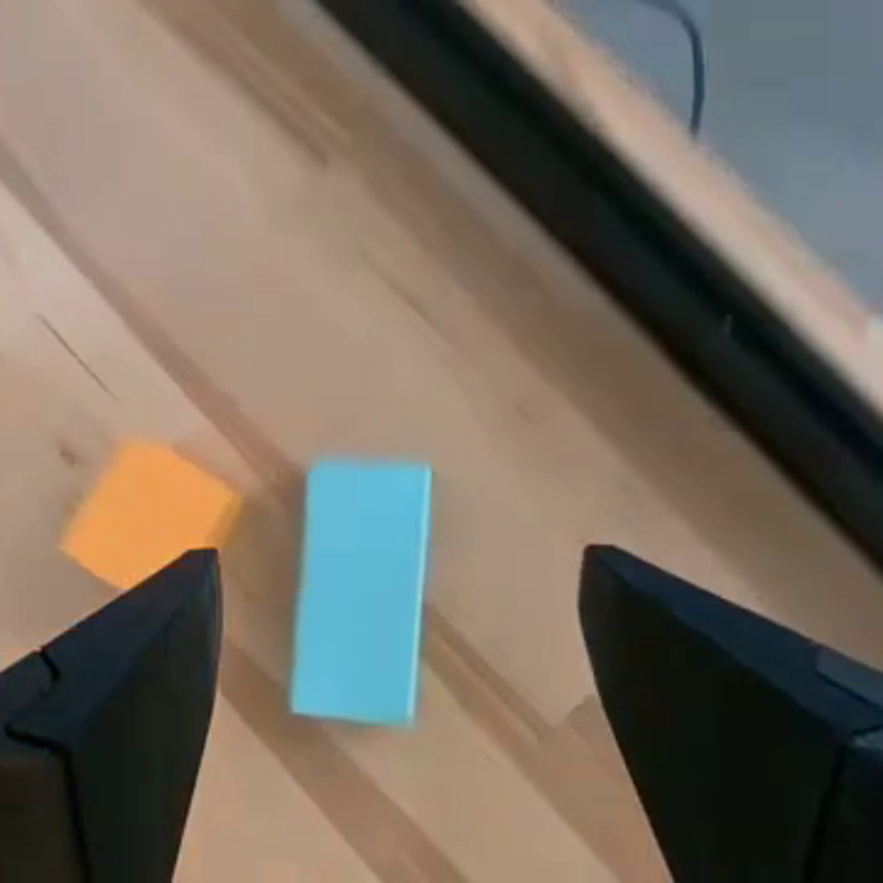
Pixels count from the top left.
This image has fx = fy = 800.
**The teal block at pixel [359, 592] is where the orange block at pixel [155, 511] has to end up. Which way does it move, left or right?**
right

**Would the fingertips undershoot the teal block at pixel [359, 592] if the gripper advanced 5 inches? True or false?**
False

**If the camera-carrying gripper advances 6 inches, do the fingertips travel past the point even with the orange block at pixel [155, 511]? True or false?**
True

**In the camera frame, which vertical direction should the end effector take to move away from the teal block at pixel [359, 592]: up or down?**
up

